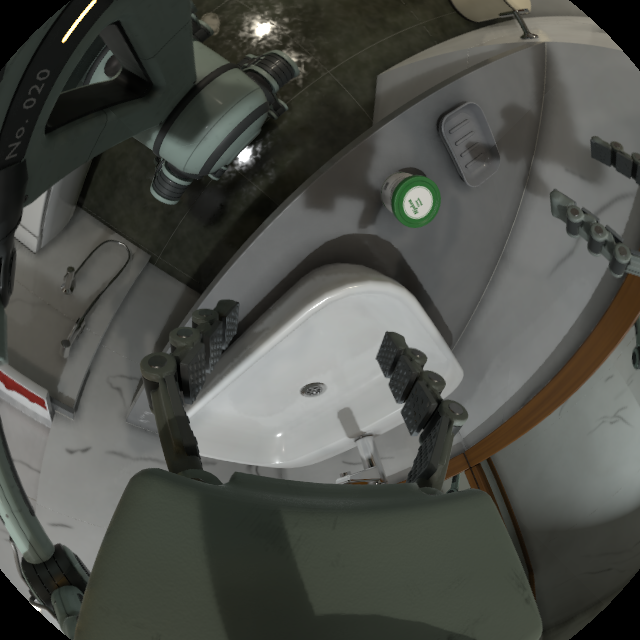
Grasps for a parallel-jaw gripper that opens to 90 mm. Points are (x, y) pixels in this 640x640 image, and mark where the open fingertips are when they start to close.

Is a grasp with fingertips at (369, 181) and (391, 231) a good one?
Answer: No

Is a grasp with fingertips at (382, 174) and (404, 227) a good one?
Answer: Yes

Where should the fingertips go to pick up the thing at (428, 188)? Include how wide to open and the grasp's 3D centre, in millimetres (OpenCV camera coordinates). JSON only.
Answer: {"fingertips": [[390, 223], [420, 167]], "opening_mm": 90, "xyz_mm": [114, -165, 282]}

